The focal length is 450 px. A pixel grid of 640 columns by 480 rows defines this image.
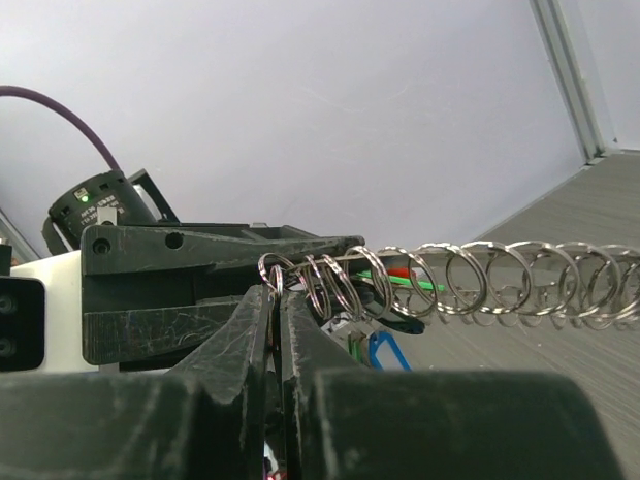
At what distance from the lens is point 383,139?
0.841 meters

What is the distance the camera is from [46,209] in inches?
28.06

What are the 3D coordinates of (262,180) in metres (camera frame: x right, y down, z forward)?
(-0.105, -0.108, 0.804)

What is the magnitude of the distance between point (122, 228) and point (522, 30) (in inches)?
35.11

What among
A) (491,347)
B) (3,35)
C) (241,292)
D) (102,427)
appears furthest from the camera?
(3,35)

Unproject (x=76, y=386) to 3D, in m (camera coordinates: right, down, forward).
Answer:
(-0.019, 0.011, 0.033)

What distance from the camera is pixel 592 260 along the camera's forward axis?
0.388 ft

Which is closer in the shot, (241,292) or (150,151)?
(241,292)

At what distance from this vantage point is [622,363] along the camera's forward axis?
0.490m

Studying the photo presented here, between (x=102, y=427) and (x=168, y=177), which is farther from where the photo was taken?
(x=168, y=177)

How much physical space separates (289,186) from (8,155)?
0.467 m

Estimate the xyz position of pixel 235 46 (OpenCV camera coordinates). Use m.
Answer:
(-0.141, -0.320, 0.735)

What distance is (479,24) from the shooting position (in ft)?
2.716

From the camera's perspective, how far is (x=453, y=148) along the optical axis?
87.9 cm

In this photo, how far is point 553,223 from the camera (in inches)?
30.47

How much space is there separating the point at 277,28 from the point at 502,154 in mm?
494

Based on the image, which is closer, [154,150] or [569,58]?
[154,150]

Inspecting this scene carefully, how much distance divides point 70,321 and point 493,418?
204 millimetres

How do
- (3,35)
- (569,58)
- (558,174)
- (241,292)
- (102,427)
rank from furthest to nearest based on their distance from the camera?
(558,174)
(569,58)
(3,35)
(241,292)
(102,427)

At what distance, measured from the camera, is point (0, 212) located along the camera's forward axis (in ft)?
2.225

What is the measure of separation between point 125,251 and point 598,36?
0.907m

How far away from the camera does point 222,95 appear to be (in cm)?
75.0

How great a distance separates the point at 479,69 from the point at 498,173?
0.203 metres
